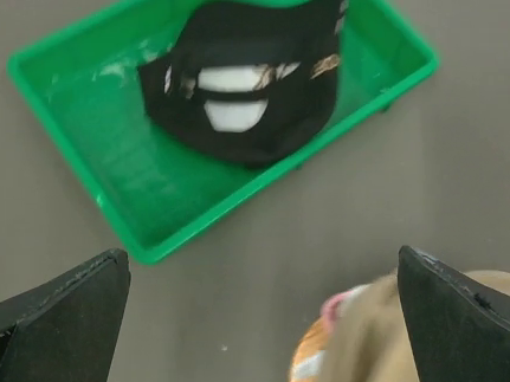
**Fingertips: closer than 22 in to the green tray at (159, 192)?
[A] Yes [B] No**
[A] Yes

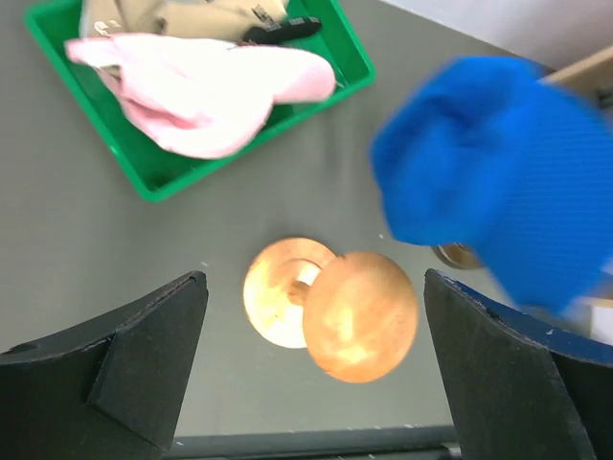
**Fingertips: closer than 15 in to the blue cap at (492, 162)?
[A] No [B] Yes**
[B] Yes

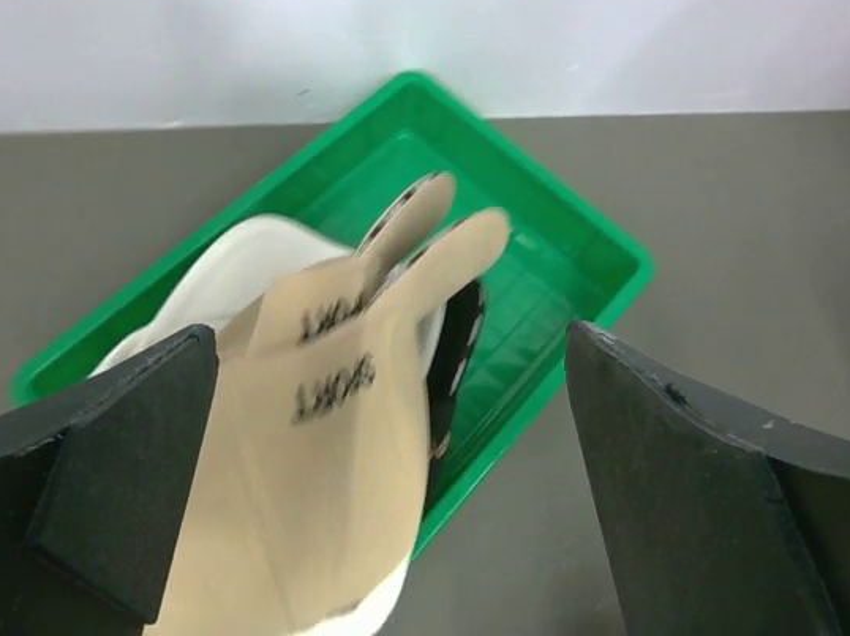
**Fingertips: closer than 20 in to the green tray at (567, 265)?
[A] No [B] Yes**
[B] Yes

